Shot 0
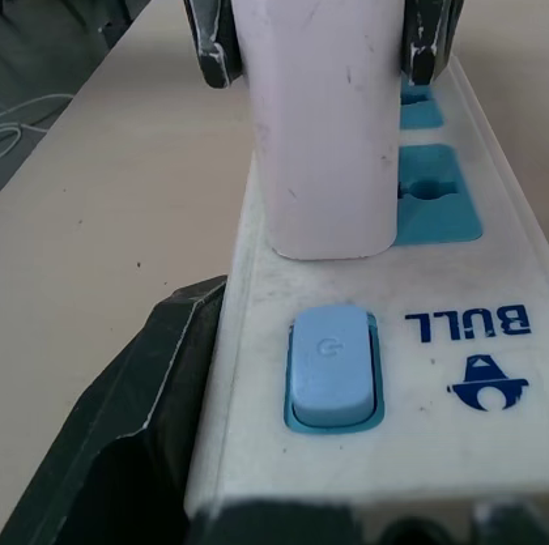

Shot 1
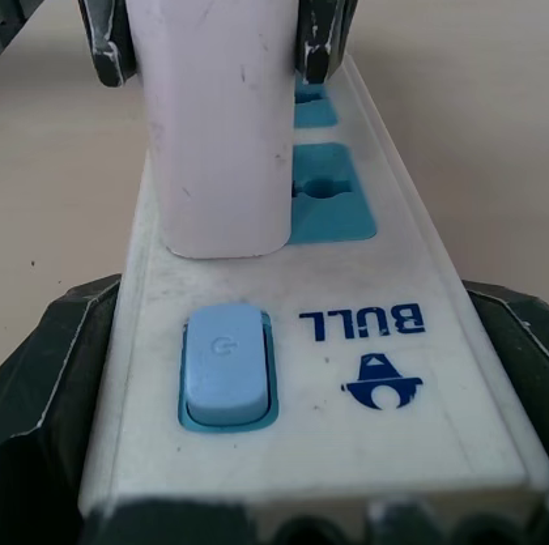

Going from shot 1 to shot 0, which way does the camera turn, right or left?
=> Left
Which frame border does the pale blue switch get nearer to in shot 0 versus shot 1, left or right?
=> Right
